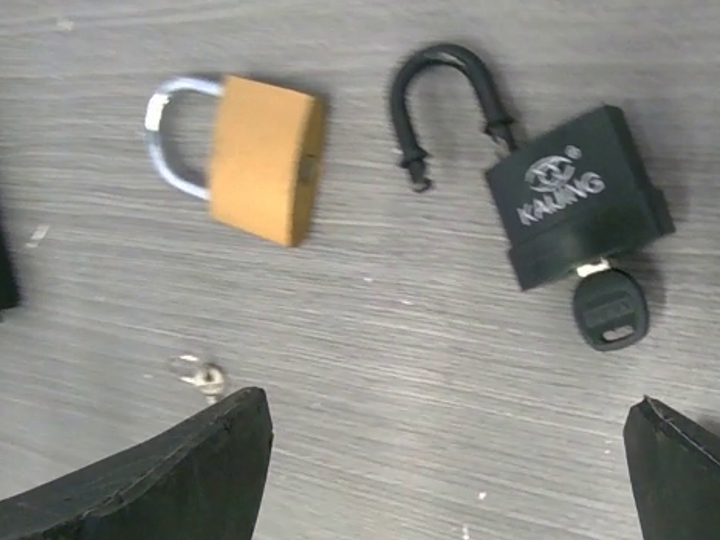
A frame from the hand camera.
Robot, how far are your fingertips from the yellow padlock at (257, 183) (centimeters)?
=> approx 18.9 centimeters
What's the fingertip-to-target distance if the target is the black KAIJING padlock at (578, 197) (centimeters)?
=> Around 10.7 centimeters, I'd say.
